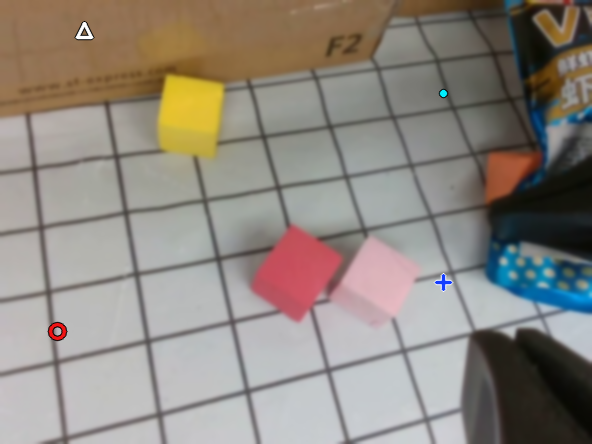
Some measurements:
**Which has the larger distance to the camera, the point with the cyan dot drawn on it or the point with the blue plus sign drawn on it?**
the point with the cyan dot drawn on it

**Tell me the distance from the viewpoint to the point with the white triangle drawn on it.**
about 0.300 meters

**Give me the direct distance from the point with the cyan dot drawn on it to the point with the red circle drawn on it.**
about 0.308 meters

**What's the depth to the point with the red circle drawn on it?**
about 0.310 meters

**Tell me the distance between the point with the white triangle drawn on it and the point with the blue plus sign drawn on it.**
about 0.256 meters

